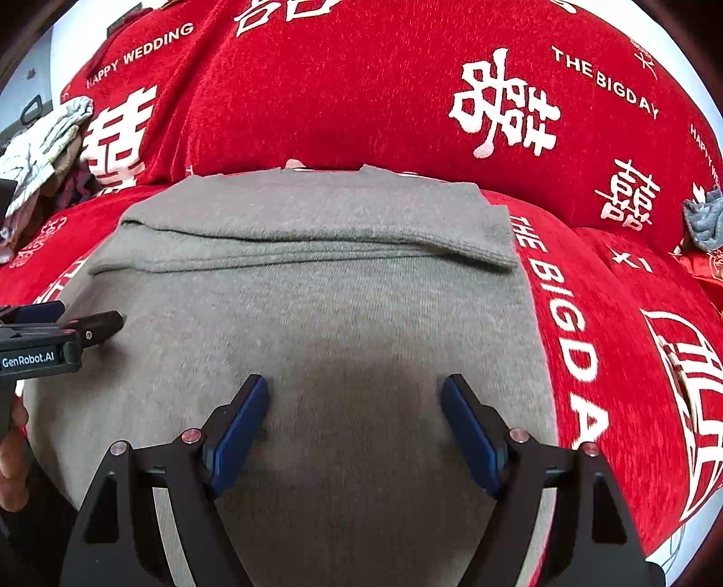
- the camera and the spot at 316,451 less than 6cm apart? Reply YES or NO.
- NO.
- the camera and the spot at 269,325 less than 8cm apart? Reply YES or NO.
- NO.
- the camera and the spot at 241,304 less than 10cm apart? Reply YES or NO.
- NO.
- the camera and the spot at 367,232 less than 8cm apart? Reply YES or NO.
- NO.
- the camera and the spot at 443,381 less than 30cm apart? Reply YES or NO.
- YES.
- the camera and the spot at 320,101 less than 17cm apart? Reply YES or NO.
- NO.
